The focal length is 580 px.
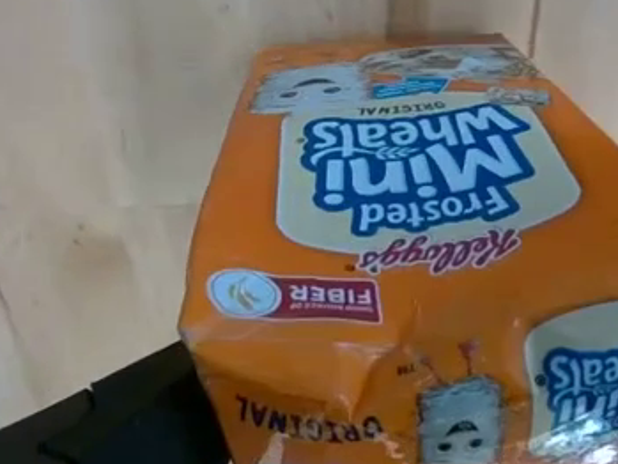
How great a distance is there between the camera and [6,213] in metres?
0.199

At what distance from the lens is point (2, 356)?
229 mm

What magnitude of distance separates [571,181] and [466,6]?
9.7 cm

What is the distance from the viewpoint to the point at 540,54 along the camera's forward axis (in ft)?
0.554

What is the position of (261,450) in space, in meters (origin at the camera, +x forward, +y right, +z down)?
(0.079, -0.006, 0.029)

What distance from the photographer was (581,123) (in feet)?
0.330

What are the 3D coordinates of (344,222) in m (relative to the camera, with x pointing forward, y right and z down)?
(0.085, 0.005, -0.001)

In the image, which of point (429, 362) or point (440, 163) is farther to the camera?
point (440, 163)

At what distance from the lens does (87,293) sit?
8.44 inches

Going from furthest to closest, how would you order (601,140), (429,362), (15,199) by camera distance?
(15,199), (601,140), (429,362)

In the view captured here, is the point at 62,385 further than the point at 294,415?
Yes

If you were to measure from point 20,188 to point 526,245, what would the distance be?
0.168 m

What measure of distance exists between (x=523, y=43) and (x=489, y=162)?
0.094 metres

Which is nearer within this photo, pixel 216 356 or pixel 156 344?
pixel 216 356

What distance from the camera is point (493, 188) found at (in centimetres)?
8.7

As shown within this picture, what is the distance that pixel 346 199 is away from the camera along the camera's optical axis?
9.0 centimetres

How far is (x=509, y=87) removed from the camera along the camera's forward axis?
119 millimetres

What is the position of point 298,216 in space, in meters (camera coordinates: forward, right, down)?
(0.088, -0.001, -0.002)

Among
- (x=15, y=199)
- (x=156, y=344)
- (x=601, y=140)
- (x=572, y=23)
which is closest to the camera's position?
(x=601, y=140)

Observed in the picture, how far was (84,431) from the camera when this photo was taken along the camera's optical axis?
2.74 inches

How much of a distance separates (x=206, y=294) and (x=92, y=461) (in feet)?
0.073

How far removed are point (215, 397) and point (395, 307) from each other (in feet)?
0.085

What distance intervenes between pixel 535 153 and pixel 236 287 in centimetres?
5.4
